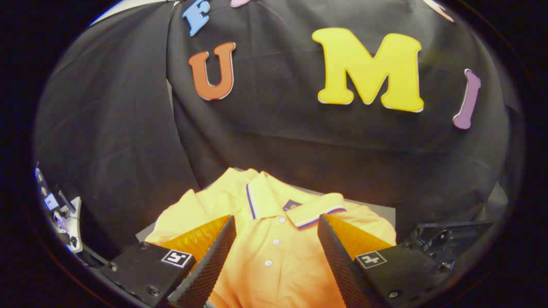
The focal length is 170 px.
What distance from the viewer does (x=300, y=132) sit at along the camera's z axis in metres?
0.627

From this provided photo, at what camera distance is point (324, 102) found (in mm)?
521

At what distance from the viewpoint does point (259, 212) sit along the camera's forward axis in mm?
234

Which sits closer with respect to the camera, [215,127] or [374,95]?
[374,95]

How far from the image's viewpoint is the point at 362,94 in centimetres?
44.3

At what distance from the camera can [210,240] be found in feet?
0.321

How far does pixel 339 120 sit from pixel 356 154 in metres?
0.164

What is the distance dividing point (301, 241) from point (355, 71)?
52.9 centimetres

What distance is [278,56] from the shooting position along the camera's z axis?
493 mm

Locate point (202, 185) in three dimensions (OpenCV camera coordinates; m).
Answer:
(-0.498, 0.253, 1.063)

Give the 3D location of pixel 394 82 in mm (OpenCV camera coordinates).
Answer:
(375, -259, 365)

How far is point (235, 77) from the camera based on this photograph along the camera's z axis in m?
0.616

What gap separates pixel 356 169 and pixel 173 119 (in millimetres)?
1019

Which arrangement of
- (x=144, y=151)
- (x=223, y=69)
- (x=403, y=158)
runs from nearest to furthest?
1. (x=403, y=158)
2. (x=223, y=69)
3. (x=144, y=151)

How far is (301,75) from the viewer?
504 mm

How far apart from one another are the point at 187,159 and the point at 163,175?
0.207 meters

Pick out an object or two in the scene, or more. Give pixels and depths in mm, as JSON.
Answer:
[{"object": "yellow polo shirt", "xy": [266, 268], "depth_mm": 152}, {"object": "grey worktop", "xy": [384, 211], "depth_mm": 221}]
